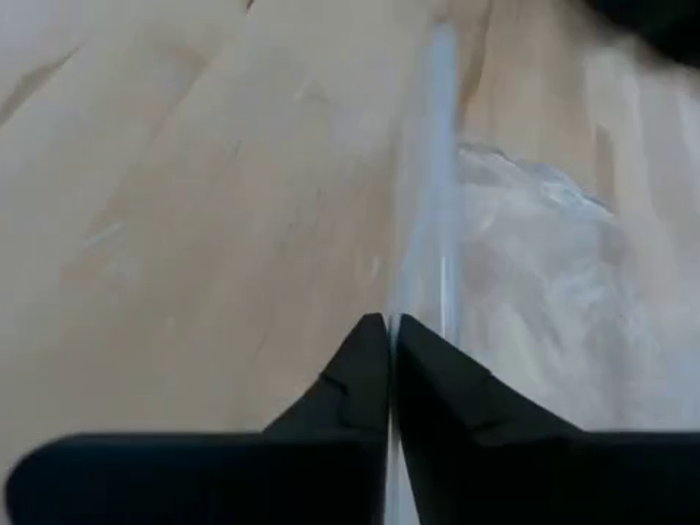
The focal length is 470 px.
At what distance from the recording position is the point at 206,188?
180 millimetres

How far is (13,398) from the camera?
127 millimetres

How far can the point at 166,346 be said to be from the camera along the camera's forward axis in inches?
5.88

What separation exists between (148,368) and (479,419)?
0.378ft

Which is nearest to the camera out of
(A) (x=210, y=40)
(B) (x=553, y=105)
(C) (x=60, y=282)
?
(C) (x=60, y=282)

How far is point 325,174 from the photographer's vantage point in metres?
0.207

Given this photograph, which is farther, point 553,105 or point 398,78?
point 553,105

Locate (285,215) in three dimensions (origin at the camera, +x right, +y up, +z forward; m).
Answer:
(-0.026, 0.019, 0.189)

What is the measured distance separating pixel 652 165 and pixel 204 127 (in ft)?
0.959

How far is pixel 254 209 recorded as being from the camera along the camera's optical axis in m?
0.185

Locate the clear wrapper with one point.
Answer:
(559, 277)

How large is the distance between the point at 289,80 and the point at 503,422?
0.200 meters

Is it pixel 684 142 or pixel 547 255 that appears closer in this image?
pixel 547 255

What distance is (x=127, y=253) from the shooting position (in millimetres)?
157

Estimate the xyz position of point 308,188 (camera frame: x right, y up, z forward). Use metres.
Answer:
(-0.018, 0.031, 0.199)

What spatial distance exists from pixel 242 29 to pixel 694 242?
0.295 metres

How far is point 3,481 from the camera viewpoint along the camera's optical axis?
119mm

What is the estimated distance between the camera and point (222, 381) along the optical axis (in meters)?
0.152
